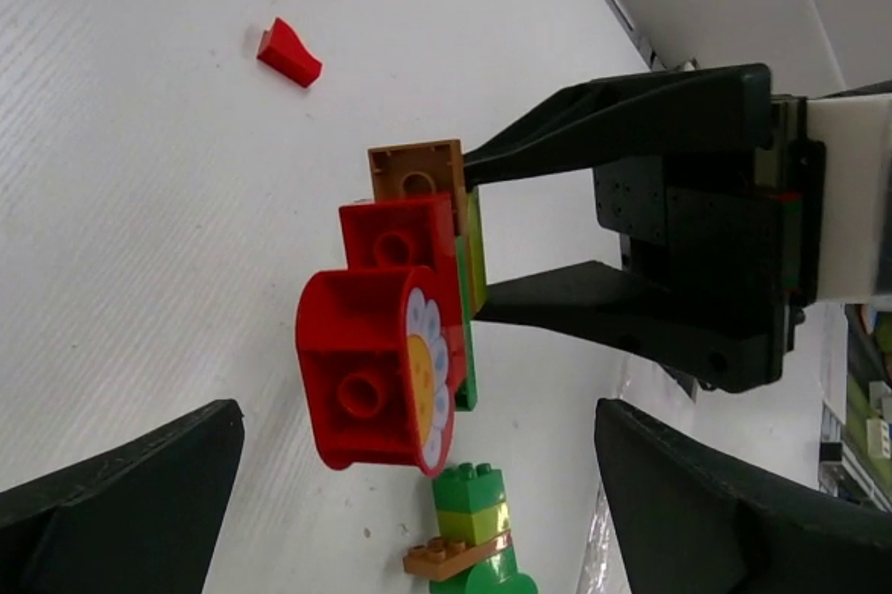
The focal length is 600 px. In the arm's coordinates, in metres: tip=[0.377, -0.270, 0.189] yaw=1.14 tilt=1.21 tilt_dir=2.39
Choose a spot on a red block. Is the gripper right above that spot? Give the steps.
Red block: at (374, 353)
Where the gripper would land: (370, 417)
Gap right in the picture ≈ -0.005 m
Gap up in the picture ≈ 0.016 m
Picture right, in the arm's axes = (cos(yaw), sin(yaw)) = (cos(1.14), sin(1.14)) = (0.418, 0.909)
Picture up, in the arm's axes = (-sin(yaw), cos(yaw)) = (-0.909, 0.418)
Move = gap right · picture right + gap up · picture up = -0.005 · (0.418, 0.909) + 0.016 · (-0.909, 0.418) = (-0.017, 0.002) m
Target = tip + move = (0.377, -0.270) + (-0.017, 0.002) = (0.360, -0.268) m
Length of the move = √((-0.017)² + 0.002²) = 0.017 m
Lined up (within 0.02 m)? 0.017 < 0.02, so yes
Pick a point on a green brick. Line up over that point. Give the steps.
Green brick: at (468, 489)
Where the gripper would land: (370, 417)
Gap right in the picture ≈ 0.157 m
Gap up in the picture ≈ -0.026 m
Picture right, in the arm's axes = (cos(yaw), sin(yaw)) = (cos(1.14), sin(1.14)) = (0.418, 0.909)
Picture up, in the arm's axes = (-sin(yaw), cos(yaw)) = (-0.909, 0.418)
Move = gap right · picture right + gap up · picture up = 0.157 · (0.418, 0.909) + (-0.026) · (-0.909, 0.418) = (0.089, 0.132) m
Target = tip + move = (0.377, -0.270) + (0.089, 0.132) = (0.466, -0.138) m
Length of the move = √(0.089² + 0.132²) = 0.159 m
Lined up already (within 0.02 m)? 0.159 ≥ 0.02, so no
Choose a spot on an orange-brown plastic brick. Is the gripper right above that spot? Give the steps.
Orange-brown plastic brick: at (441, 559)
Where the gripper would land: (370, 417)
Gap right in the picture ≈ 0.138 m
Gap up in the picture ≈ -0.064 m
Picture right, in the arm's axes = (cos(yaw), sin(yaw)) = (cos(1.14), sin(1.14)) = (0.418, 0.909)
Picture up, in the arm's axes = (-sin(yaw), cos(yaw)) = (-0.909, 0.418)
Move = gap right · picture right + gap up · picture up = 0.138 · (0.418, 0.909) + (-0.064) · (-0.909, 0.418) = (0.116, 0.099) m
Target = tip + move = (0.377, -0.270) + (0.116, 0.099) = (0.493, -0.171) m
Length of the move = √(0.116² + 0.099²) = 0.153 m
Lined up (within 0.02 m)? 0.153 ≥ 0.02, so no
